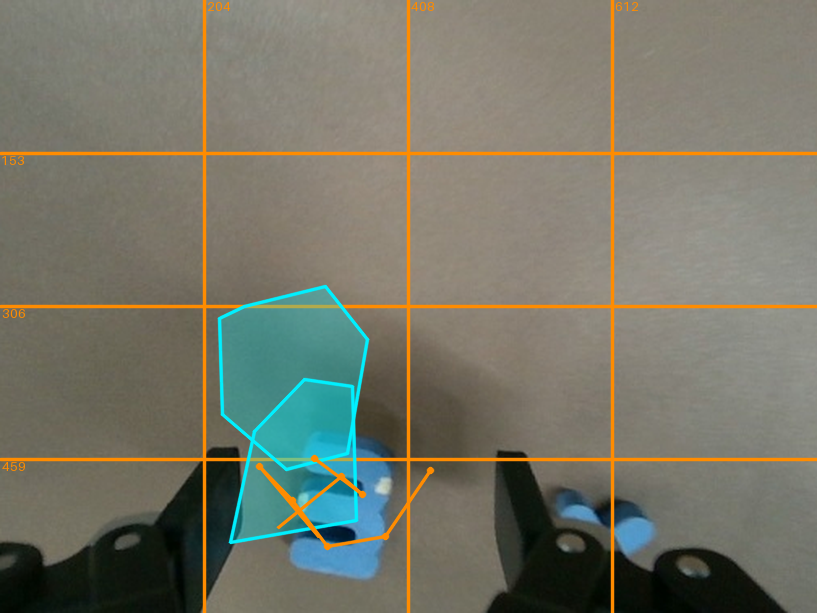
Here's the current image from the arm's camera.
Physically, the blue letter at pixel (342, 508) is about 0.038 metres in length.
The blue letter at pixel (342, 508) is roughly 0.024 metres across.
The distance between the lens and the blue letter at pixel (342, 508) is 0.163 metres.
